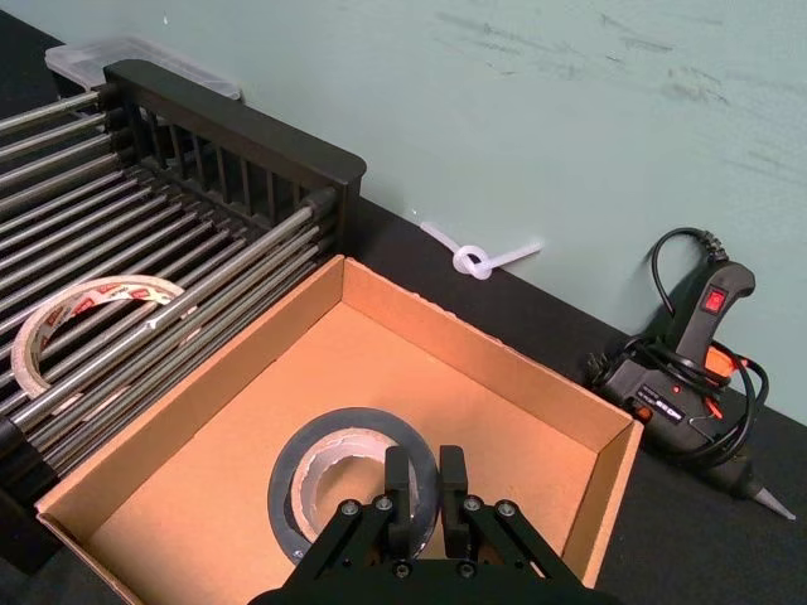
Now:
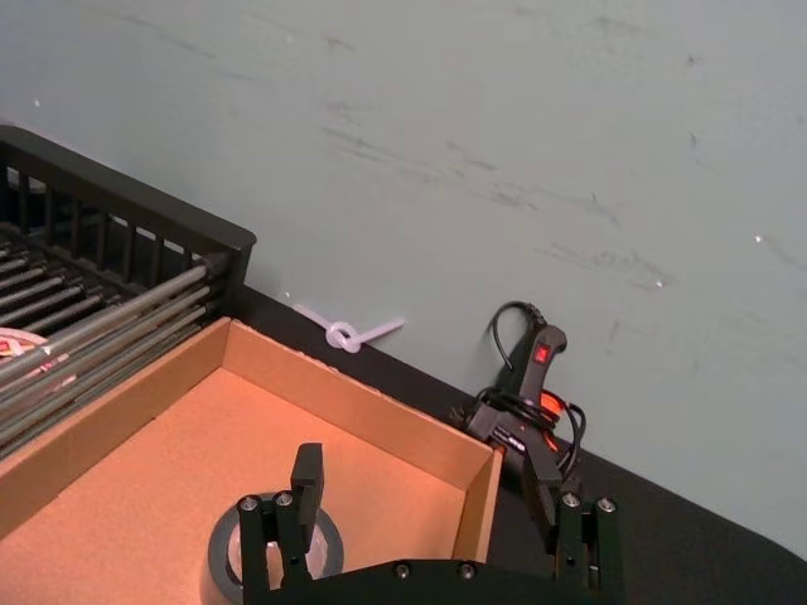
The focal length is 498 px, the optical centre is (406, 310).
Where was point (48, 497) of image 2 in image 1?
[183, 440]
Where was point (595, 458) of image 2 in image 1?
[778, 418]
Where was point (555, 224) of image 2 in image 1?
[755, 125]
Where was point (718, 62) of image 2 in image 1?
out of view
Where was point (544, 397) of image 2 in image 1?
[711, 353]
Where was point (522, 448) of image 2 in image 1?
[673, 413]
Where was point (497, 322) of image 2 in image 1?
[658, 251]
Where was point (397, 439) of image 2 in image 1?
[521, 391]
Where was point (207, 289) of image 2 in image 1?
[317, 228]
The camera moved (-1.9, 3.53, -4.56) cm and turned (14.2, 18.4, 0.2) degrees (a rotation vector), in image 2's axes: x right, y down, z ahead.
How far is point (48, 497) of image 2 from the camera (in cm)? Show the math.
Match in image 1: (183, 440)
Lens distortion: small
Corrected for the turn = (183, 440) rotated by (-14.2, -18.4, -0.2) degrees = (-99, 643)
Shift in x = -99 - 48 = -147 px
Pixels from centre = -99 - 406 = -505 px
Depth = (focal length × move right - pixels from centre × move ahead) / shift = (498 × (-1.9) - (-505) × (-4.56)) / (-147) = (-946.2 - 2302.8) / (-147) = -3249 / (-147) = 22.1 cm
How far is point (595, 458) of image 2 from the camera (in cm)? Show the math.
Match in image 1: (778, 418)
Lens distortion: small
Corrected for the turn = (778, 418) rotated by (-14.2, -18.4, -0.2) degrees = (590, 527)
Shift in y = 527 - 458 = 69 px
Pixels from centre = 527 - 310 = 217 px
Depth = (focal length × move down - pixels from centre × move ahead) / shift = (498 × 3.53 - 217 × (-4.56)) / 69 = (1757.94 - (-989.52)) / 69 = 2747.46 / 69 = 39.8 cm
